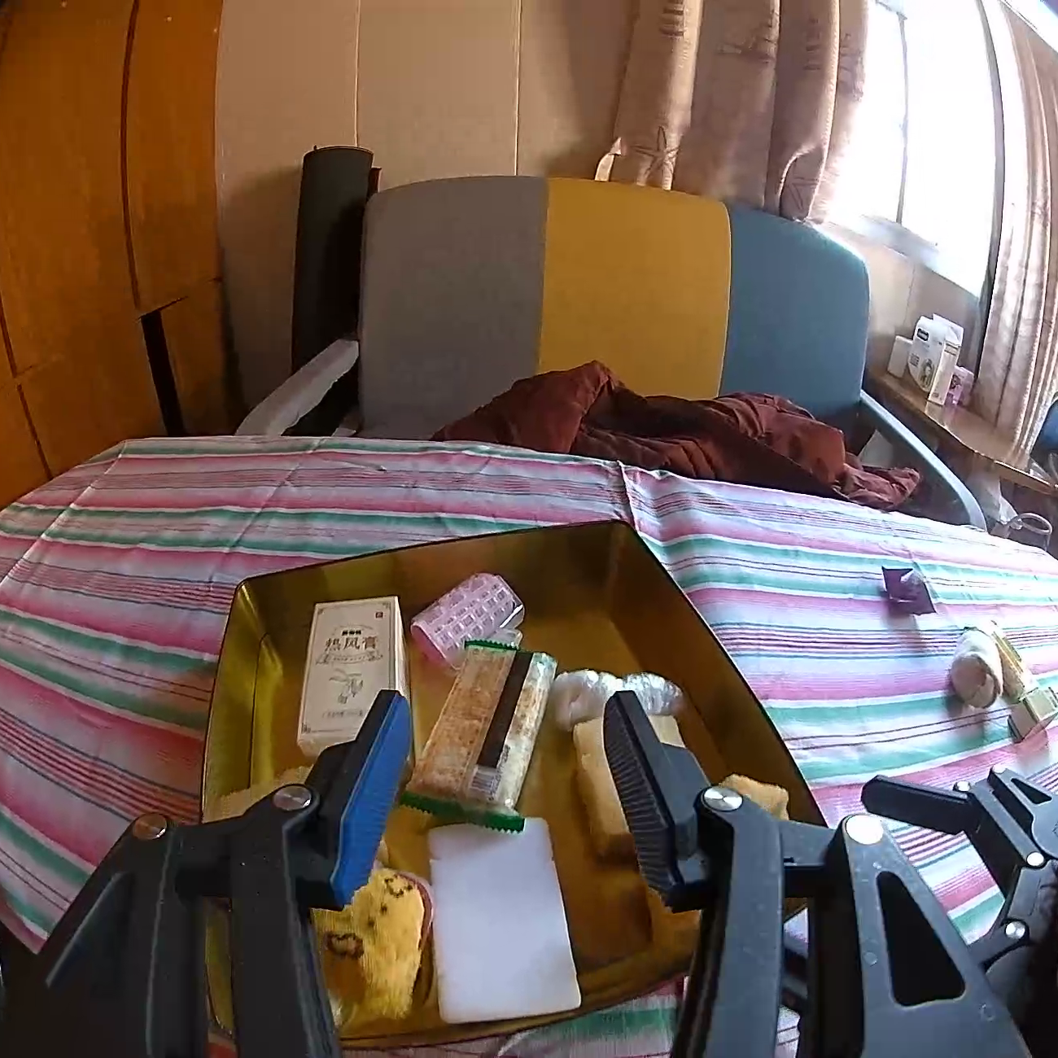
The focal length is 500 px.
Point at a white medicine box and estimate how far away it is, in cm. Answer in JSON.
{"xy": [352, 672], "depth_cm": 24.4}
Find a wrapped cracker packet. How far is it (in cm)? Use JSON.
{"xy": [489, 725], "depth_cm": 23.8}
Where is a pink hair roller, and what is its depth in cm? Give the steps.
Location: (469, 615)
Opposite edges: (427, 658), (515, 594)
Size in pixels = sqrt((515 - 427)^2 + (658 - 594)^2) = 109 px
Actual size: about 6.9 cm
Depth = focal length * actual size / size in pixels = 500 * 6.9 / 109 = 31.7 cm
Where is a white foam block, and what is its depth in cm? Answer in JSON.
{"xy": [499, 912], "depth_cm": 17.6}
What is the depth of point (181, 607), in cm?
34.5
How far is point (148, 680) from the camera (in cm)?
28.9
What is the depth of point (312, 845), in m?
0.068
